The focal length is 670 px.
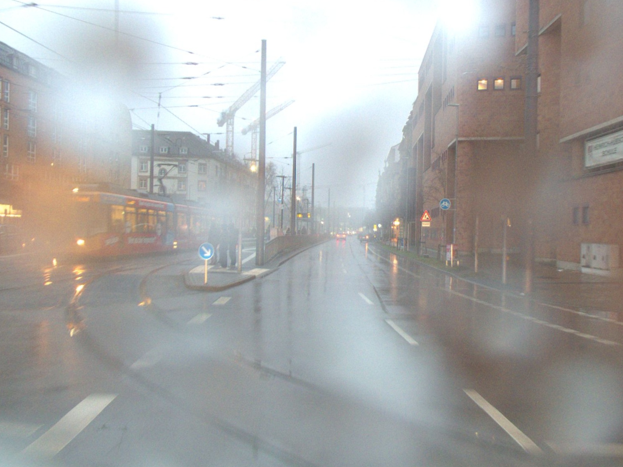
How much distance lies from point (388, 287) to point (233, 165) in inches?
1295

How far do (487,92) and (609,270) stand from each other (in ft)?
79.6

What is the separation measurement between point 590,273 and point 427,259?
691 inches

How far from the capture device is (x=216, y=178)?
17.7 metres

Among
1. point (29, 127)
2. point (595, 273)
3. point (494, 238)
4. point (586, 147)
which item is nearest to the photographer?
point (595, 273)

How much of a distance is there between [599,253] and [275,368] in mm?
18494

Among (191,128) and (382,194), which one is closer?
(191,128)

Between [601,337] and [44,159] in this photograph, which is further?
[44,159]

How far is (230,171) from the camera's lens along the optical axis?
57.9 ft

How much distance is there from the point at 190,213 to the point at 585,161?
78.1ft

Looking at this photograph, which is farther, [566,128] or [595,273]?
[566,128]

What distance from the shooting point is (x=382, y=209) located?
162 feet

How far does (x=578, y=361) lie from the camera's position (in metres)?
8.74

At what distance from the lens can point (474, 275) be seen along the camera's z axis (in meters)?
30.2

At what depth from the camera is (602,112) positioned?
30495 millimetres

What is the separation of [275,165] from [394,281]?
32.4 m

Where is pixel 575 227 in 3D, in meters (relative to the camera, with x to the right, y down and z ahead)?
(13.27, -0.28, 33.36)

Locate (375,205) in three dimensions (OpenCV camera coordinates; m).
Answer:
(4.72, -1.95, 49.36)

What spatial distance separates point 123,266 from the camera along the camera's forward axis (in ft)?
56.7

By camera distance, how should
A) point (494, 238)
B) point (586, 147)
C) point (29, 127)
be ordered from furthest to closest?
point (29, 127) > point (494, 238) > point (586, 147)

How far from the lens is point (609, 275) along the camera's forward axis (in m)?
28.6

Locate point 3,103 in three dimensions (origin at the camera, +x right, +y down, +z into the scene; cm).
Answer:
(-3191, -1285, 7054)

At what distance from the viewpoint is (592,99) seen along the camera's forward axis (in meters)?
31.8
